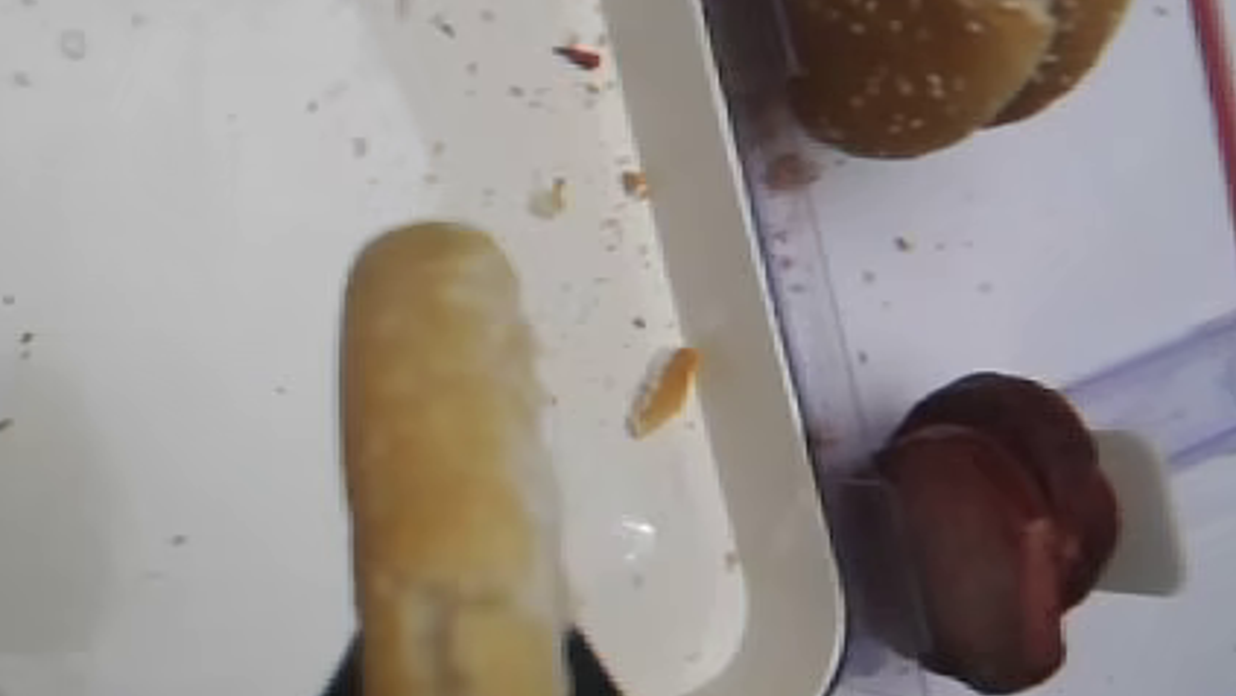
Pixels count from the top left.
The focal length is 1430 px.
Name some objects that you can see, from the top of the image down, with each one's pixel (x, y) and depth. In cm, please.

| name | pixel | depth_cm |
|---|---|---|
| dark red meat slice | [1035, 422] | 30.9 |
| dark red meat slice | [983, 542] | 29.5 |

